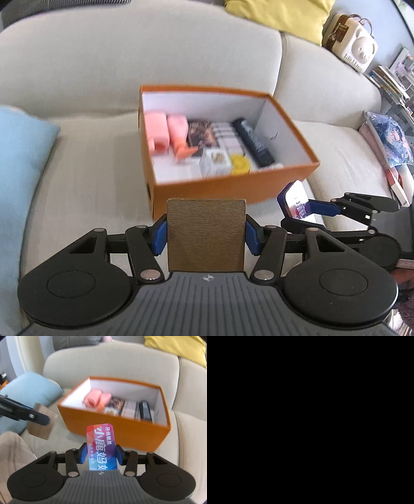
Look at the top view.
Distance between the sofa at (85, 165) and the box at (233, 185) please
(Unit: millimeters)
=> Around 281 mm, point to point.
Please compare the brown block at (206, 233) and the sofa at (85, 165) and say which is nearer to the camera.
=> It's the brown block.
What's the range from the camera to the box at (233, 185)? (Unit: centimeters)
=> Somewhere near 27.0 cm.
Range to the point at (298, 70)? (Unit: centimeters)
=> Approximately 51.9 cm.
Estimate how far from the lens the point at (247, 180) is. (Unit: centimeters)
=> Approximately 26.8 cm.
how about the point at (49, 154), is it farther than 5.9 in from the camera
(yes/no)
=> Yes.
